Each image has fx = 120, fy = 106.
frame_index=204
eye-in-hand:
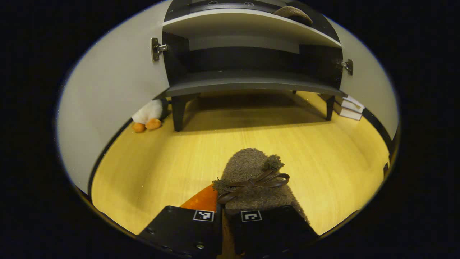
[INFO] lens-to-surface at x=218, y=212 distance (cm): 7.0
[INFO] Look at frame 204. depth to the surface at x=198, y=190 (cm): 14.8
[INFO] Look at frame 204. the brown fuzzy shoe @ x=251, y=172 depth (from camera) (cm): 12.4
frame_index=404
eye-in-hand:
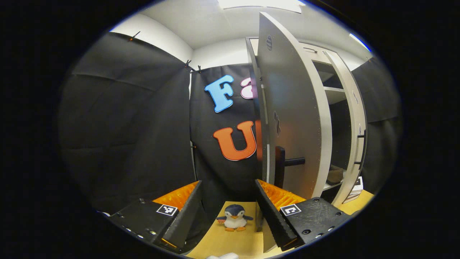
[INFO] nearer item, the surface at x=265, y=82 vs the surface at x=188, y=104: surface at x=265, y=82
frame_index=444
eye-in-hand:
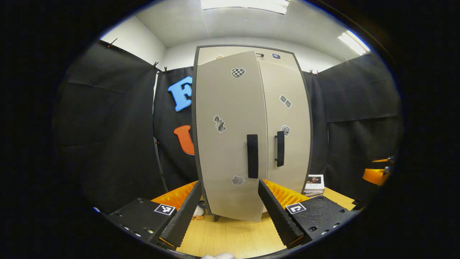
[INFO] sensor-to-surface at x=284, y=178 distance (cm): 37.6
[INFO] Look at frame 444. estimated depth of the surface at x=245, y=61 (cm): 32.2
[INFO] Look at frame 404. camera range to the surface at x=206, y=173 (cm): 94.9
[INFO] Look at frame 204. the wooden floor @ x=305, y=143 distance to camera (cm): 21.0
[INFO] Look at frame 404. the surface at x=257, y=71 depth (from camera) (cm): 32.7
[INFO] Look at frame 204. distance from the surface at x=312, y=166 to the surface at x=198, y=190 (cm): 20.3
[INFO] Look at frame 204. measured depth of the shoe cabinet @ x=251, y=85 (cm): 18.2
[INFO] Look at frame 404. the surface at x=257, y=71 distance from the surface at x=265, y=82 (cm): 6.6
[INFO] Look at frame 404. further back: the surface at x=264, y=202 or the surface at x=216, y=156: surface at x=216, y=156
